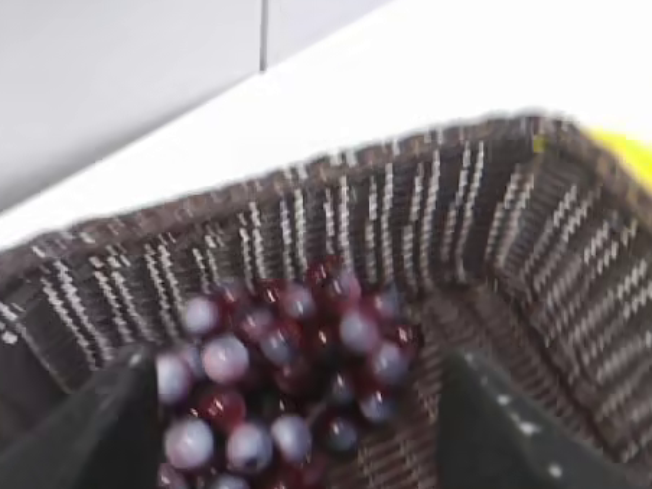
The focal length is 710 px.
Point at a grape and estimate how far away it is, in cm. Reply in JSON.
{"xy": [280, 420], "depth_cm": 34.0}
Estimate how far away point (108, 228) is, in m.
0.319
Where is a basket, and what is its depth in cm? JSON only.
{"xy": [426, 204], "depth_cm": 36.4}
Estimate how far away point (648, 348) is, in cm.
33.3
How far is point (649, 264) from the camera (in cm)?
32.4
